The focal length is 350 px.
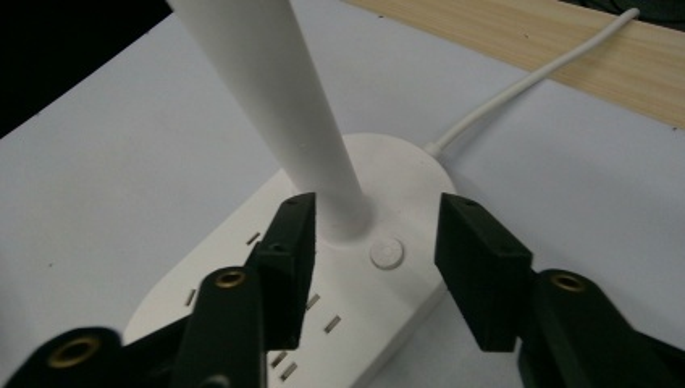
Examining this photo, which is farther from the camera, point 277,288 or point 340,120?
point 340,120

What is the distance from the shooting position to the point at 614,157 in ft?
0.574

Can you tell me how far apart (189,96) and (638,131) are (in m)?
0.300

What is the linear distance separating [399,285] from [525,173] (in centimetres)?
9.6

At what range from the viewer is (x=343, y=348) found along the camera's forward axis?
0.135m

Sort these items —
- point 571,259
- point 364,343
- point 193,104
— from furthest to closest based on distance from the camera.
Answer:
point 193,104 → point 571,259 → point 364,343

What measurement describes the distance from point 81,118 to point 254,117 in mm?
305

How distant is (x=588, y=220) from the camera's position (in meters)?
0.164

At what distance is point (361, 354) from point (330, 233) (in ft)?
0.161

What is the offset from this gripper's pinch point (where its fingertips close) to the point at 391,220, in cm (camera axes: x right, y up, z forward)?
(1.3, -0.5, 4.4)

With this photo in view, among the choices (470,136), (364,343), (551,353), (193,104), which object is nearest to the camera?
(551,353)

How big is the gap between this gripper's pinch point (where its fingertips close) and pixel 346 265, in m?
0.046

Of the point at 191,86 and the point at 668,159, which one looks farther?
the point at 191,86

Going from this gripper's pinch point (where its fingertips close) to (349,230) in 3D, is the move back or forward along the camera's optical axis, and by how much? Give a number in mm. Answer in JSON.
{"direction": "forward", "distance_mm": 37}

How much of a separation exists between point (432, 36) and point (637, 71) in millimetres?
129

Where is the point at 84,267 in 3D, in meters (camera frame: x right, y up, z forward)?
(-0.168, -0.048, 0.227)

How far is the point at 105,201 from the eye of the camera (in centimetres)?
25.2

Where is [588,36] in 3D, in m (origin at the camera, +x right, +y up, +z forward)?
(0.168, 0.107, 0.237)

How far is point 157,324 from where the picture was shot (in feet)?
0.526

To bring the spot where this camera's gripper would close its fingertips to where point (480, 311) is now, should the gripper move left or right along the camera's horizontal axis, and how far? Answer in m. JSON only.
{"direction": "right", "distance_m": 0.021}

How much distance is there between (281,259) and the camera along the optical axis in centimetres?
7.0

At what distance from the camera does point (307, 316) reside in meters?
0.145

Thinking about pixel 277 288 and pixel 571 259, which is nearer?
pixel 277 288

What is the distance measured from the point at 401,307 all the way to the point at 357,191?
0.049 m

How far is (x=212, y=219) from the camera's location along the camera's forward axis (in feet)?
0.720

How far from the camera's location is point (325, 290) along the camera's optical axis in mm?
148

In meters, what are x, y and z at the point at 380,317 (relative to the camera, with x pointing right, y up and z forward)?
(0.015, -0.049, 0.138)
